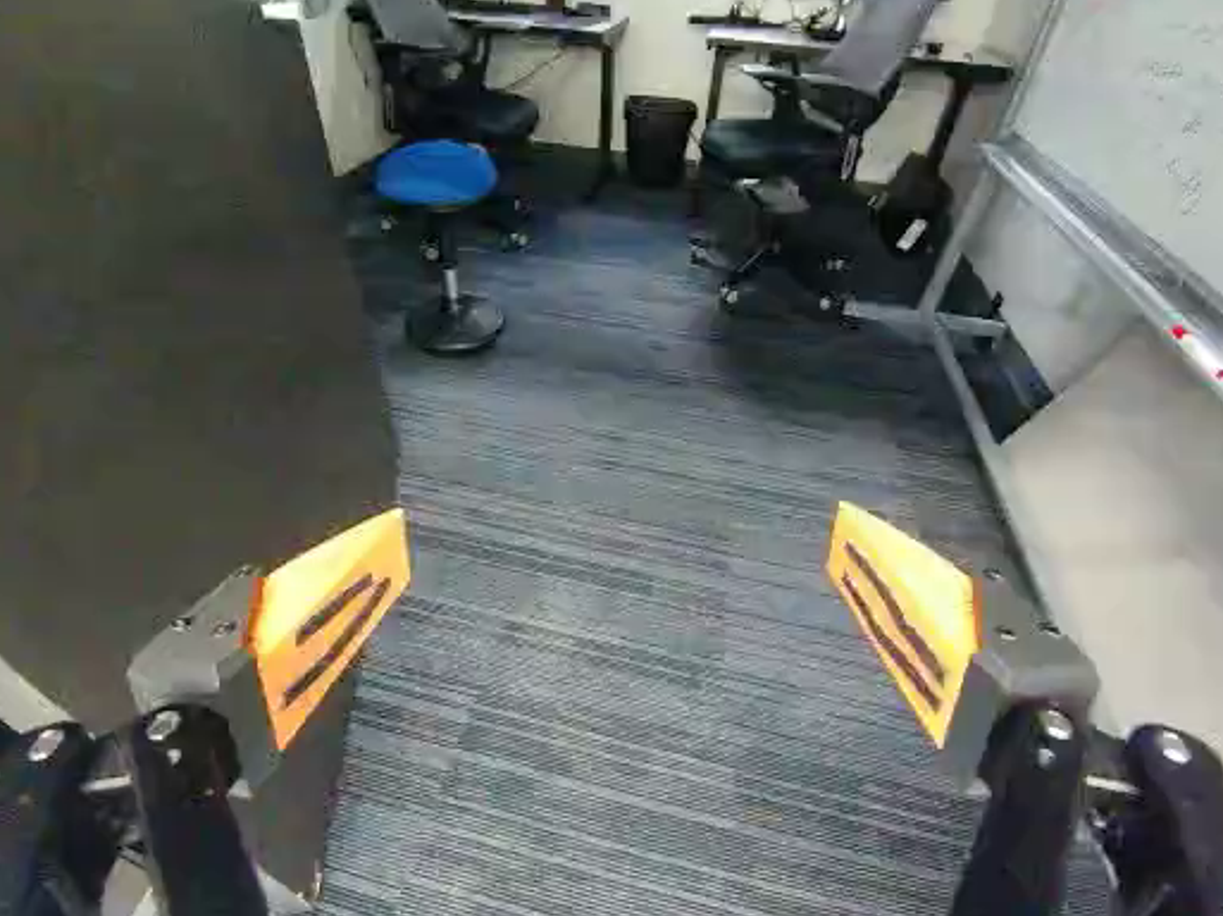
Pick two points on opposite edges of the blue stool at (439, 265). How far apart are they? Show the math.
True size ~ 60.1 cm
Edge pixels: (434, 141), (444, 353)
Size in the image = sqrt((444 - 434)**2 + (353 - 141)**2) = 212 px
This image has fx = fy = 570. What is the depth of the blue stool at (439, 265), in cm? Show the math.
Distance = focal length * true size / size in the image = 570 * 60.1 / 212 = 161.6 cm
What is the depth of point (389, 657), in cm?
106.2
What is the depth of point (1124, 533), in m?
1.063
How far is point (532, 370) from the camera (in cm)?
175.6
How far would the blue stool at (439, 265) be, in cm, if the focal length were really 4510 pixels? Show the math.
Distance = focal length * true size / size in the image = 4510 * 60.1 / 212 = 1278.5 cm
